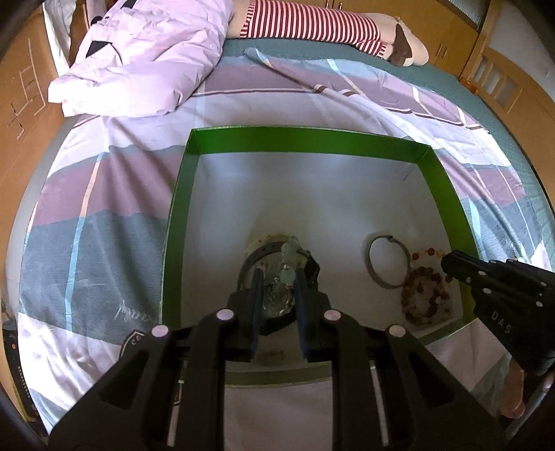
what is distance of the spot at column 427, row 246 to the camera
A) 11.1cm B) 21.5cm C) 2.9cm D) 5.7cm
B)
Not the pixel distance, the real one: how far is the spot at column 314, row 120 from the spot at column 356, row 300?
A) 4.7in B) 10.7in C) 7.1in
B)
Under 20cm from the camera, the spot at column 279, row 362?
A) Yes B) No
A)
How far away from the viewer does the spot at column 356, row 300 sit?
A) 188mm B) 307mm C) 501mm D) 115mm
A)
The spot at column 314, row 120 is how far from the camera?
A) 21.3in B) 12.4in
B)
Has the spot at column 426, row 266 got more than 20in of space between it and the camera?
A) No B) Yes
A)
